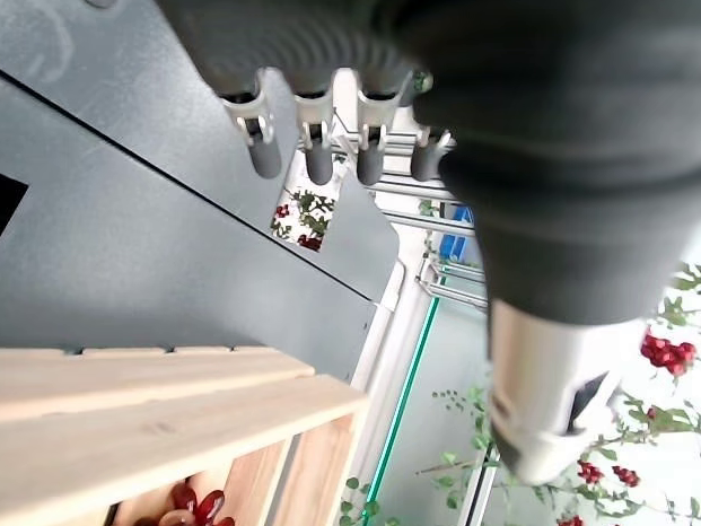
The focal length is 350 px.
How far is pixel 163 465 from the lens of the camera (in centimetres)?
15.2

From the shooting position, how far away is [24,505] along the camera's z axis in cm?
11.0

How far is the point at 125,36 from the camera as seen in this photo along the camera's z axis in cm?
24.2

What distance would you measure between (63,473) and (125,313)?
0.16 m

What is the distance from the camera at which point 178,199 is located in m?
0.29

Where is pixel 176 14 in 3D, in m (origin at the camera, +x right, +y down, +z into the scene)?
(-0.034, -0.048, 0.072)

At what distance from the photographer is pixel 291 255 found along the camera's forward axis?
1.403 ft

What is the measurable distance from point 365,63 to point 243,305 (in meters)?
0.33

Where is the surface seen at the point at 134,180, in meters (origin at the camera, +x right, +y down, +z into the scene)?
(-0.155, -0.059, 0.262)

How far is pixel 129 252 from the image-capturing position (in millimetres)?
268

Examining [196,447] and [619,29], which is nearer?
[619,29]

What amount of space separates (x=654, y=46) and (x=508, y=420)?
2.76 inches

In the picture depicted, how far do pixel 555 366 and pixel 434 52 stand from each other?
0.190 feet

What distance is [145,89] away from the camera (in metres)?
0.26

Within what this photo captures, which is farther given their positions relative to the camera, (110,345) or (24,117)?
(110,345)

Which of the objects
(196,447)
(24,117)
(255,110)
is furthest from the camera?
(24,117)

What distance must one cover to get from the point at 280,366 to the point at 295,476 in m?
0.12

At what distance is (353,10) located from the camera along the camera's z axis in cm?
6.4

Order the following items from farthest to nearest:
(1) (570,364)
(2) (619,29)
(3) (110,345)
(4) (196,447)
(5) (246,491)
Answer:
(5) (246,491) → (3) (110,345) → (4) (196,447) → (1) (570,364) → (2) (619,29)

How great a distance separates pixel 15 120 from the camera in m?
0.20

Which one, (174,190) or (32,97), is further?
(174,190)

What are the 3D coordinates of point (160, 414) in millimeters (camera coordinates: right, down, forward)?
(-105, 85, 195)

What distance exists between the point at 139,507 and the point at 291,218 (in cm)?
30.9
